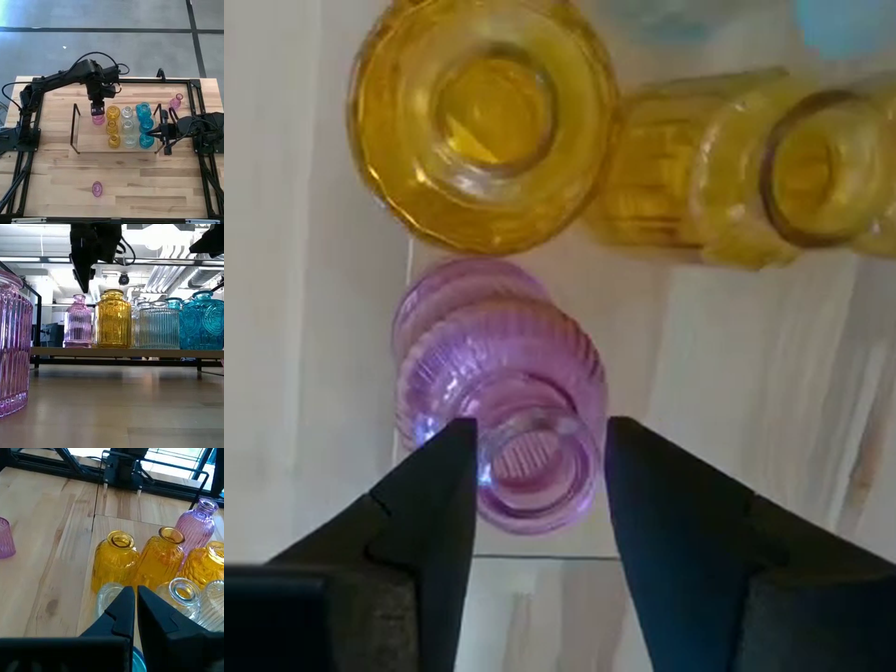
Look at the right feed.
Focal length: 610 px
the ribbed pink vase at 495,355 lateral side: left
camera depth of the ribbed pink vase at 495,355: 6 in
